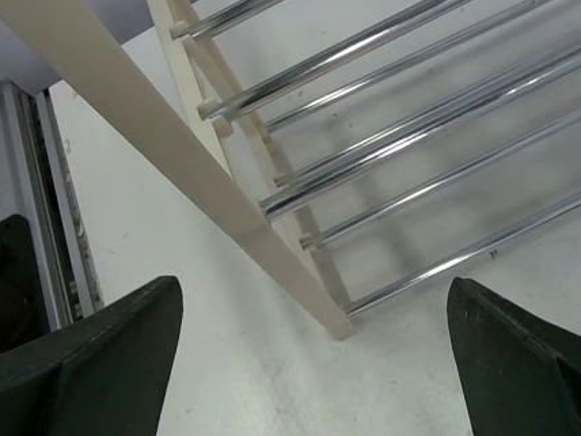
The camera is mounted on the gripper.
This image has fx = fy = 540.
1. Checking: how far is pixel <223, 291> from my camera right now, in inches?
16.7 in.
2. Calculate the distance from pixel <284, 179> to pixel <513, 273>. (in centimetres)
18.7 cm.
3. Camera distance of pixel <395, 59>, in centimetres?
46.6 cm.
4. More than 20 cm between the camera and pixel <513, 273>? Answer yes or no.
Yes.
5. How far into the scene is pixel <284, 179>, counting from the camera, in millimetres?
433 mm.
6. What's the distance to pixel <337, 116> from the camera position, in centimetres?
46.0 cm.
